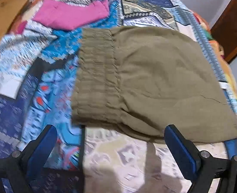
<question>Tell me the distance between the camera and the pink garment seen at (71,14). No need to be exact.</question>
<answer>34 cm.</answer>
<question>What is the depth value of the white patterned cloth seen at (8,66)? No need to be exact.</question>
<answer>19 cm.</answer>
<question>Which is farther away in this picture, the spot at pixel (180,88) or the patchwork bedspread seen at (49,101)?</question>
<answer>The patchwork bedspread seen at (49,101).</answer>
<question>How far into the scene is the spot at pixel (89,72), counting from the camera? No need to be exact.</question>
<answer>15 cm.</answer>
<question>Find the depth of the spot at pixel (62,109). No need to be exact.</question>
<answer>17 cm.</answer>
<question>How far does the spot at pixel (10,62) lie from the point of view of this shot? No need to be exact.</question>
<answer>20 cm.</answer>
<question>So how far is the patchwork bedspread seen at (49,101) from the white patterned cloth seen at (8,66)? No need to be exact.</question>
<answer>12 cm.</answer>
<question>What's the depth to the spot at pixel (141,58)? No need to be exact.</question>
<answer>19 cm.</answer>
